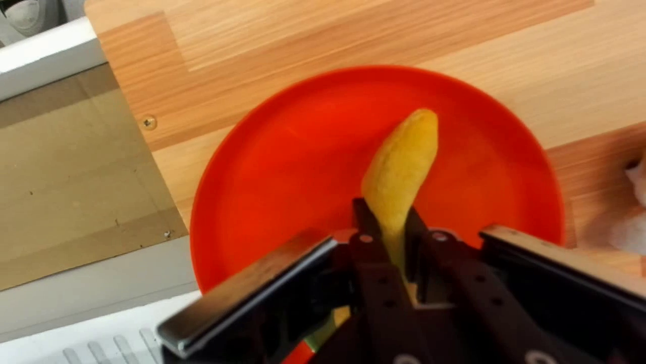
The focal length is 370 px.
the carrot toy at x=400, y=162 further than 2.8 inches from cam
Yes.
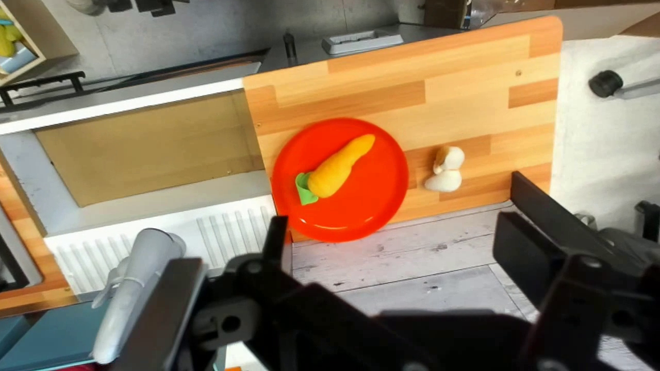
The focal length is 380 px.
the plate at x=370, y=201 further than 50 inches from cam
No.
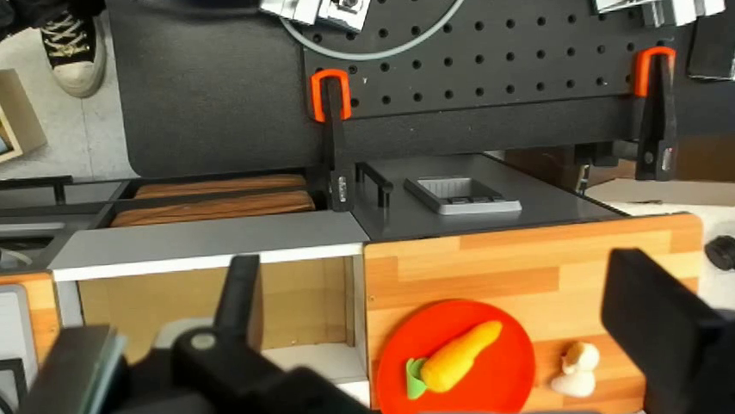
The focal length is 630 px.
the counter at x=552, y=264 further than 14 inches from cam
Yes.
